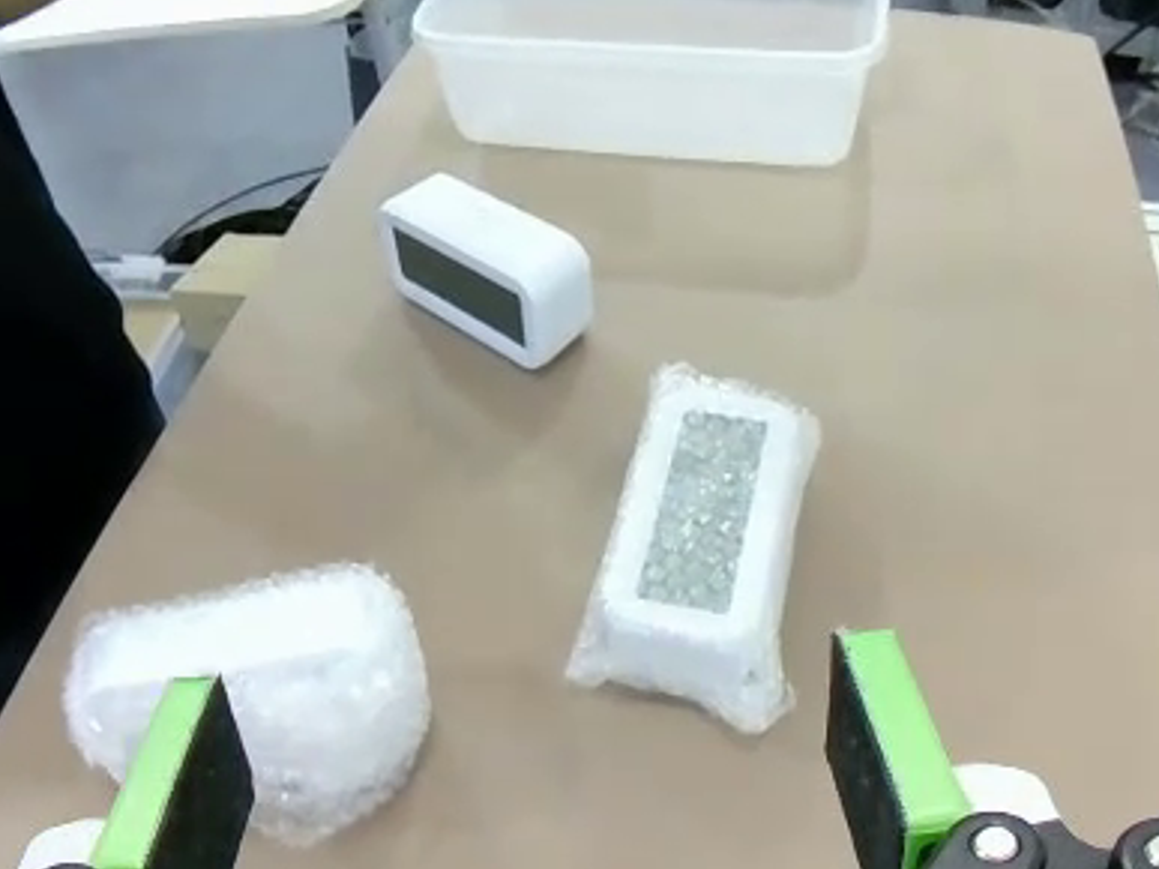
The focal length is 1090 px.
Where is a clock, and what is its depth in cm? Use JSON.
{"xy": [504, 277], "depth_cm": 59.2}
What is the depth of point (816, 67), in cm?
65.7
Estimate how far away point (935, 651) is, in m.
0.474
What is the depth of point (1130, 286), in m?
0.625
